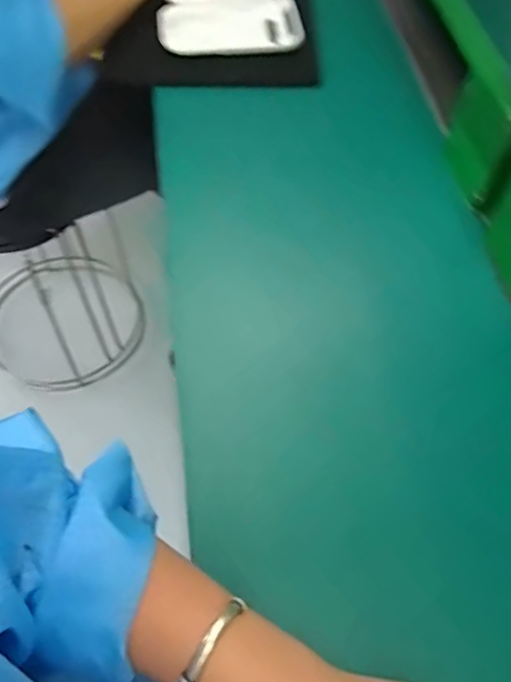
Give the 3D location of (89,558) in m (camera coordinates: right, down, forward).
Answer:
(-0.089, 0.117, 0.316)

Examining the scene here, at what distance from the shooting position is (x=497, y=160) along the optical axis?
0.499 metres

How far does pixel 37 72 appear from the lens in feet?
1.934

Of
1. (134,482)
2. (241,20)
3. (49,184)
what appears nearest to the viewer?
(134,482)

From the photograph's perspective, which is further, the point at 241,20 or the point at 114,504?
the point at 241,20

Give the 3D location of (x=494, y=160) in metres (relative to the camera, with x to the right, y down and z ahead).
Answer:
(0.206, -0.156, 0.504)

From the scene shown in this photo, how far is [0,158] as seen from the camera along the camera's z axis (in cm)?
75.9

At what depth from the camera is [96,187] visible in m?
0.807

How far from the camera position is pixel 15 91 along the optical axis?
1.992 ft

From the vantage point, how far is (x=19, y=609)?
30.3cm

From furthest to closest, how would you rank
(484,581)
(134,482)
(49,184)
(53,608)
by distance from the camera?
(49,184) → (484,581) → (134,482) → (53,608)

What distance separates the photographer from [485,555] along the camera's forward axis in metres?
0.499

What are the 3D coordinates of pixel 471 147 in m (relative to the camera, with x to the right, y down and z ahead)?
(0.198, -0.177, 0.536)

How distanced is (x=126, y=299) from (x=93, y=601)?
1019 mm

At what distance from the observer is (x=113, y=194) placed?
0.832 meters

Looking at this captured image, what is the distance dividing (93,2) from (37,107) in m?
0.143

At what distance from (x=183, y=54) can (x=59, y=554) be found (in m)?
0.562

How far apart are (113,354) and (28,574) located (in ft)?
3.173

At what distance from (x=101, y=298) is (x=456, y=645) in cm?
101.4

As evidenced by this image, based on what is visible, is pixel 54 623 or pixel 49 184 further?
pixel 49 184

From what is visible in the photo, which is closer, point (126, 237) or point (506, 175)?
point (506, 175)

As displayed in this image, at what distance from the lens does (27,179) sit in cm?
77.6

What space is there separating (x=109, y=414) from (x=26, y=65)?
88.1cm
